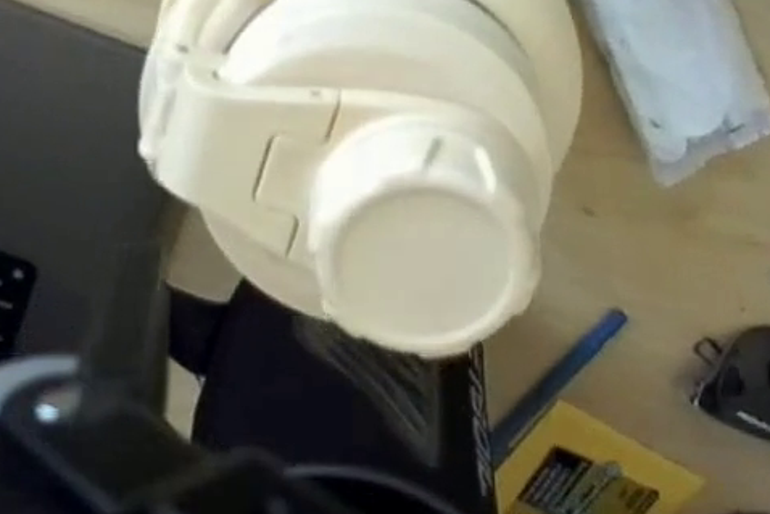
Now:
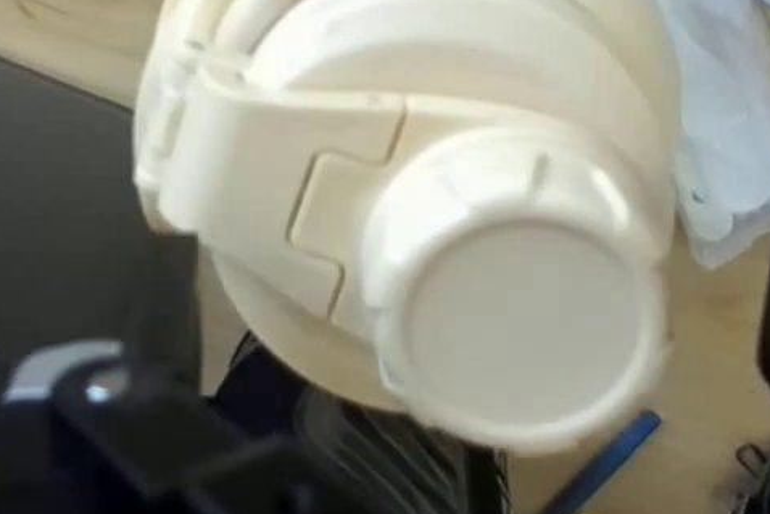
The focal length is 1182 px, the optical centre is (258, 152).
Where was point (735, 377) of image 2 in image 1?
[695, 282]
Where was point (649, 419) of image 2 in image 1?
[617, 317]
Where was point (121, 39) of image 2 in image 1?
out of view
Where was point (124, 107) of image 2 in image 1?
[145, 50]
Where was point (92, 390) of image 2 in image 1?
on the gripper
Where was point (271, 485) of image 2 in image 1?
on the gripper
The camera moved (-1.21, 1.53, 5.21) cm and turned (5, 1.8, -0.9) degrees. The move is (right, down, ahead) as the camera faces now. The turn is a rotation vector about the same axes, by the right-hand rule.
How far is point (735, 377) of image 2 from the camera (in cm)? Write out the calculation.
In image 1: (695, 282)
Lens distortion: small
Corrected for the turn = (695, 282) rotated by (-5, -1.8, 0.9) degrees = (656, 392)
Parallax in x = 656 - 735 = -79 px
Pixels from centre = 656 - 258 = 398 px
Depth = (focal length * move right - pixels from centre * move ahead) / parallax = (1182 * (-1.21) - 398 * 5.21) / (-79) = (-1430.22 - 2073.58) / (-79) = -3503.8 / (-79) = 44.4 cm
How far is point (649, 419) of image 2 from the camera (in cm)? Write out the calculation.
In image 1: (617, 317)
Lens distortion: small
Corrected for the turn = (617, 317) rotated by (-5, -1.8, 0.9) degrees = (579, 427)
Parallax in x = 579 - 649 = -70 px
Pixels from centre = 579 - 258 = 321 px
Depth = (focal length * move right - pixels from centre * move ahead) / parallax = (1182 * (-1.21) - 321 * 5.21) / (-70) = (-1430.22 - 1672.41) / (-70) = -3102.63 / (-70) = 44.3 cm
